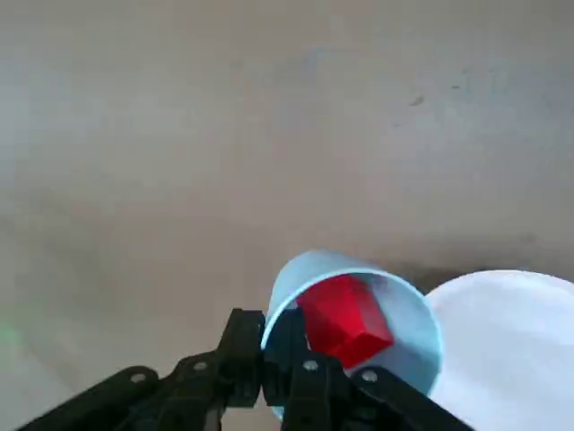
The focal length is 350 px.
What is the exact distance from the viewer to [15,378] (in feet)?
2.376

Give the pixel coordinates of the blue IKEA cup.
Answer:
(416, 339)

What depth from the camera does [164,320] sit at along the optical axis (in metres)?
0.487

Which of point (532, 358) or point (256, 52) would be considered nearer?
point (532, 358)

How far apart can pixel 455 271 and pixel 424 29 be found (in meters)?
0.212

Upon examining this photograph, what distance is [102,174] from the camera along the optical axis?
1.735 ft

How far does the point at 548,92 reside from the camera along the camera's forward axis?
260 millimetres

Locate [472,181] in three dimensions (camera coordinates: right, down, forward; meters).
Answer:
(0.153, -0.031, 0.289)

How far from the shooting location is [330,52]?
339 millimetres

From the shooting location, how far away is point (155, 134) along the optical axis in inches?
18.35

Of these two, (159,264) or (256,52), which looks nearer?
(256,52)

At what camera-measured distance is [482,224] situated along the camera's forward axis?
0.945 feet

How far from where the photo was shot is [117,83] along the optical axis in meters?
0.496

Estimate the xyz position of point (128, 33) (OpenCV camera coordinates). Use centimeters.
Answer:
(-22.3, -25.7, 47.6)

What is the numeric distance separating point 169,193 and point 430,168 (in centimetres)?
32.5

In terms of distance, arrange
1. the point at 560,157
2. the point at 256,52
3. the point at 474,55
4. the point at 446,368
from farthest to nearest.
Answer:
1. the point at 256,52
2. the point at 446,368
3. the point at 474,55
4. the point at 560,157

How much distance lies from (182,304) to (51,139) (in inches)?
15.17

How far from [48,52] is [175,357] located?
53.8 cm
